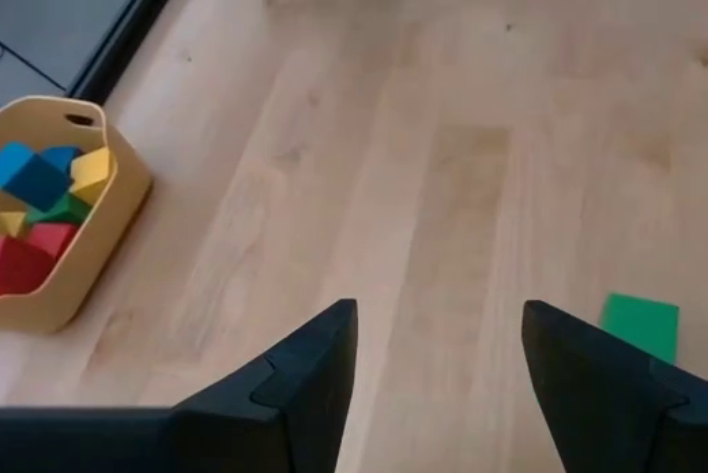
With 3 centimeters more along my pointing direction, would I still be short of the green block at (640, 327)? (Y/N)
Y
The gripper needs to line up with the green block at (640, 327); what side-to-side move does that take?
right by 10 centimeters
